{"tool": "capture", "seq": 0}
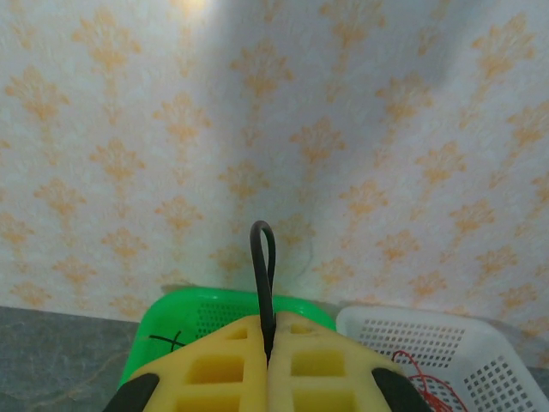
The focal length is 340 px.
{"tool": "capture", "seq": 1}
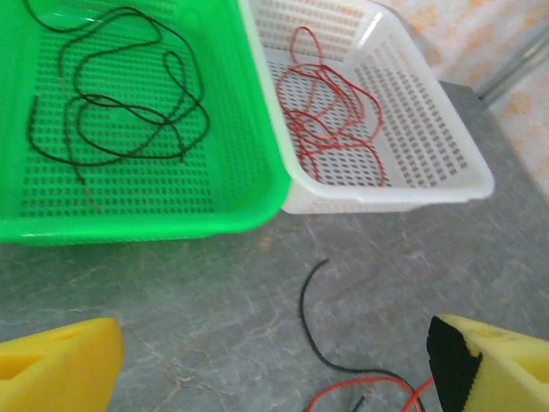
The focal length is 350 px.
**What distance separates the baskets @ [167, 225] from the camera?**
0.23 m

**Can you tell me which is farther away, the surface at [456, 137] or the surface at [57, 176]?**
The surface at [456, 137]

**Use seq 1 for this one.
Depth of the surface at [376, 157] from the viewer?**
0.49 m

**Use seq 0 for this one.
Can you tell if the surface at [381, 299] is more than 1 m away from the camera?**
No

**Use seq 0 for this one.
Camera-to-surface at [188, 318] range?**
0.48 m

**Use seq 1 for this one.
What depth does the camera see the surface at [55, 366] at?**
0.07 m

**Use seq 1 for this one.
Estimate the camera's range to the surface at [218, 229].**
0.25 m

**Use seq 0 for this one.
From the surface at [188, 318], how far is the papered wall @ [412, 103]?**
0.39 m

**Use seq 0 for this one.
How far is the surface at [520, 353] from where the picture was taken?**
0.58 m

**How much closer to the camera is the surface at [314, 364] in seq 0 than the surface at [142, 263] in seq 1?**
0.24 m

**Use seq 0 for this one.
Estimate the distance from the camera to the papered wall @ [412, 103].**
0.33 m

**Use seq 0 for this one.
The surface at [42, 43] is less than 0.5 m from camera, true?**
Yes

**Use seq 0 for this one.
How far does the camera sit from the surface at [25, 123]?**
0.35 m

